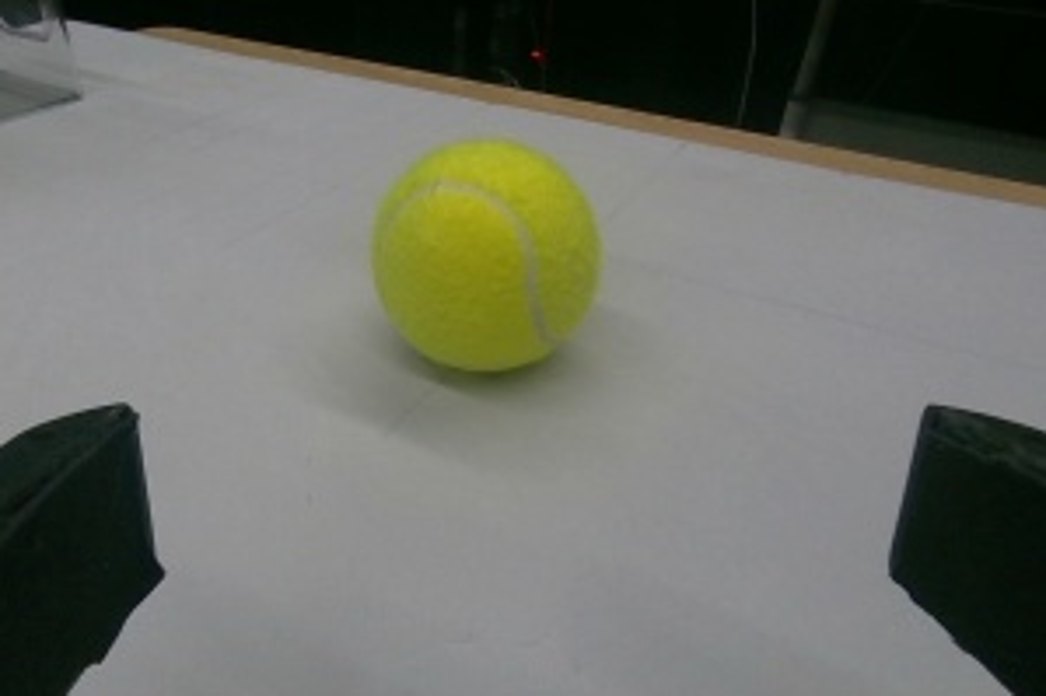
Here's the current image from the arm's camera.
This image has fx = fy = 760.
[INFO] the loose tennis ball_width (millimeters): 65
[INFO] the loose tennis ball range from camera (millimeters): 195
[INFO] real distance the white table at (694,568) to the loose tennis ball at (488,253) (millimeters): 92
